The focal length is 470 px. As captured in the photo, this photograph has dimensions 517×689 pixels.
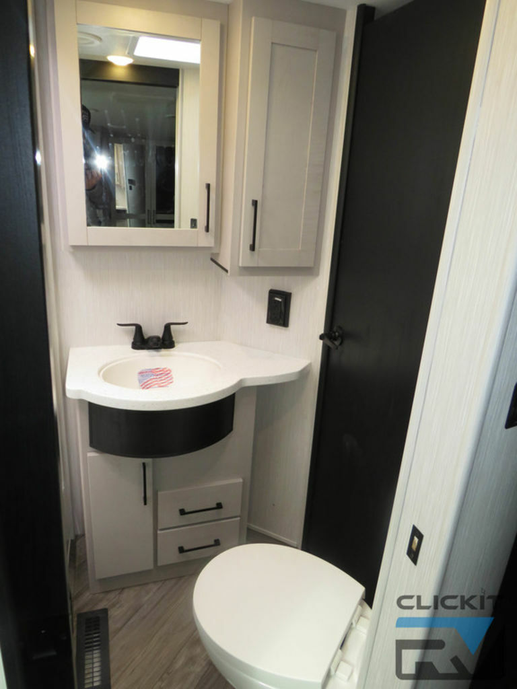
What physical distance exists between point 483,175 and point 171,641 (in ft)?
5.46

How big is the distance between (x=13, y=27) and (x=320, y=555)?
6.11 ft

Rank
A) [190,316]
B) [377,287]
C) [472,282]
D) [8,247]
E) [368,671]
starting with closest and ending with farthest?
1. [8,247]
2. [472,282]
3. [368,671]
4. [377,287]
5. [190,316]

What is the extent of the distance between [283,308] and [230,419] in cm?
46

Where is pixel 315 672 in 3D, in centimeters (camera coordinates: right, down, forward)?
(12, 71, 100)

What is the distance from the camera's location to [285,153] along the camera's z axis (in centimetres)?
148

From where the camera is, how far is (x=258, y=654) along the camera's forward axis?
104 centimetres

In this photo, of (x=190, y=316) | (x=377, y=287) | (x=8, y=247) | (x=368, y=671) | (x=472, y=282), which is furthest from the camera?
(x=190, y=316)

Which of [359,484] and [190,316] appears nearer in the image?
[359,484]

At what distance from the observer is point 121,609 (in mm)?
1672

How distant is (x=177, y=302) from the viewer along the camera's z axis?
1.85 m

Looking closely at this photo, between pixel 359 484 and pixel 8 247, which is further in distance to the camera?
pixel 359 484

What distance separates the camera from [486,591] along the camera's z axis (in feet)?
3.21

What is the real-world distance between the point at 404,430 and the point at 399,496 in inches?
19.5

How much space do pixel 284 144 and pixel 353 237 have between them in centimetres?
36

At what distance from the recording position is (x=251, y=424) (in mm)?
1755

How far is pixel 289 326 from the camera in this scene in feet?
5.85

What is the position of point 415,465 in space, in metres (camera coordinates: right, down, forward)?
(0.26, 0.20, 0.79)

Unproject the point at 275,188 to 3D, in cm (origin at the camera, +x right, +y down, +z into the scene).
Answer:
(6, -50, 150)

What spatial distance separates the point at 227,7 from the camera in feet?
4.74

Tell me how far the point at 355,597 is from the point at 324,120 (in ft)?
4.54

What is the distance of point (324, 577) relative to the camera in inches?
48.8
